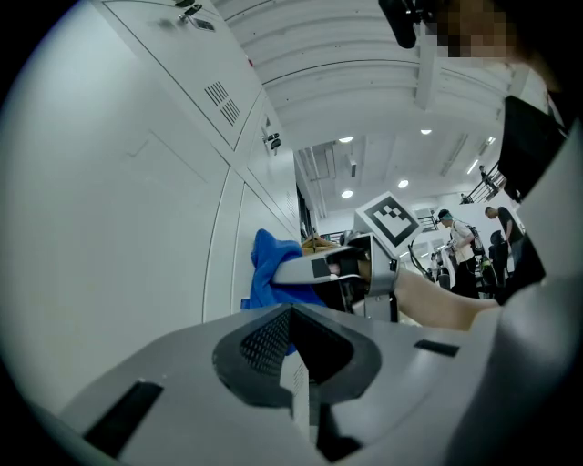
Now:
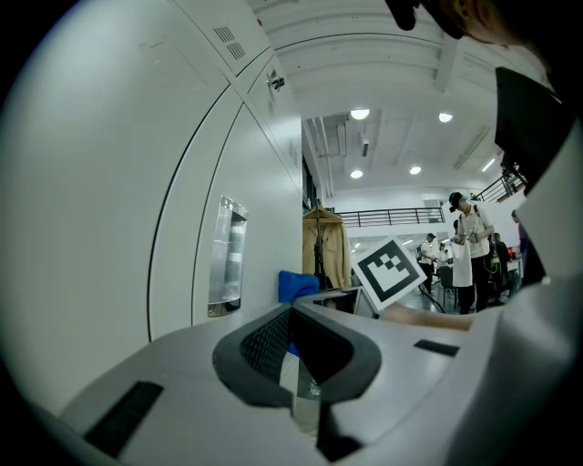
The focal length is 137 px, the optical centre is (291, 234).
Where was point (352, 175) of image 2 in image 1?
[343, 195]
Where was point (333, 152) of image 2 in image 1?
[323, 175]
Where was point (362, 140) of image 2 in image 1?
[349, 162]
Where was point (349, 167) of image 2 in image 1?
[339, 188]
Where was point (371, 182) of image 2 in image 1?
[361, 200]
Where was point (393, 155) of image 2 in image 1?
[381, 172]
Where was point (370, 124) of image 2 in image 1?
[356, 145]
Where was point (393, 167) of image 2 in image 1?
[381, 182]
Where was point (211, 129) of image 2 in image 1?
[224, 238]
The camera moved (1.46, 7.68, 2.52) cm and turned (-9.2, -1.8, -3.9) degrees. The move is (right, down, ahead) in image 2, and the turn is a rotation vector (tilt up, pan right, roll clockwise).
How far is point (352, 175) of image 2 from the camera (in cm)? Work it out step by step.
Same point in image 1: (343, 195)
Lens distortion: too large to triangulate
Depth ≈ 528.5 cm
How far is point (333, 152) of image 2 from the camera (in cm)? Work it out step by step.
Same point in image 1: (323, 175)
Lens distortion: too large to triangulate
Depth ≈ 447.8 cm
